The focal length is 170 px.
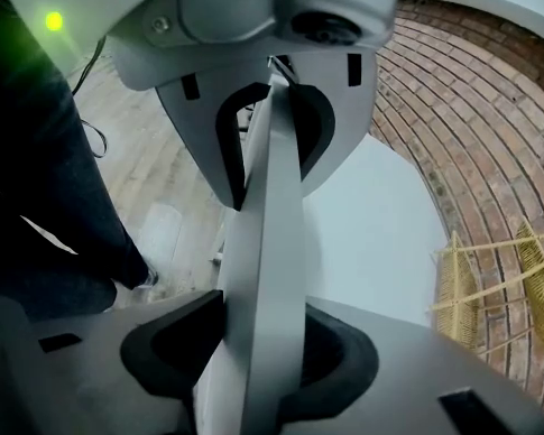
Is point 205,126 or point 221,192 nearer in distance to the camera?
point 205,126

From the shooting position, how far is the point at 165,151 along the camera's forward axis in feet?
3.136

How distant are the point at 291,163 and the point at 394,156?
0.565 m

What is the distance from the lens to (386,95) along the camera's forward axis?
67.6 centimetres

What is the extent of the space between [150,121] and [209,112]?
1.473m

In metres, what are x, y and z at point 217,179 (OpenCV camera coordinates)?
(-0.034, -0.023, 0.100)

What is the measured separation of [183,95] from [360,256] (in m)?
0.240

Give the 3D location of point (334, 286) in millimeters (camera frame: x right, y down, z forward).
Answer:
(70, 75, 178)

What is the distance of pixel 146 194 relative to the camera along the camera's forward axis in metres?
0.804

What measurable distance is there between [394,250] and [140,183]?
3.743ft

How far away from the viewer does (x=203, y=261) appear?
31.69 inches

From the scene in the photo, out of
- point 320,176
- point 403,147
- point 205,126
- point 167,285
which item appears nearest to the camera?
point 205,126

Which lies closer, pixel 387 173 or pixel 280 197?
pixel 280 197

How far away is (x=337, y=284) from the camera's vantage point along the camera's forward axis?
18.0 cm

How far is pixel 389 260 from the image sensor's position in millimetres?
232

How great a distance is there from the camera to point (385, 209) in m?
0.289

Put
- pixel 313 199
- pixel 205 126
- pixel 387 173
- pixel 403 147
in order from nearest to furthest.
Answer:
pixel 205 126, pixel 313 199, pixel 387 173, pixel 403 147

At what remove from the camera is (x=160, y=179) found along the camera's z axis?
2.860ft

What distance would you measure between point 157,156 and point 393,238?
4.033 feet

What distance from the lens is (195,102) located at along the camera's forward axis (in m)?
0.058

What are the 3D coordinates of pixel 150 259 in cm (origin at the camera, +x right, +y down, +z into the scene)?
(-58.7, 21.2, 69.9)

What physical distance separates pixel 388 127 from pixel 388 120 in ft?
0.127

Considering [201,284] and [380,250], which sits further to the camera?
[201,284]
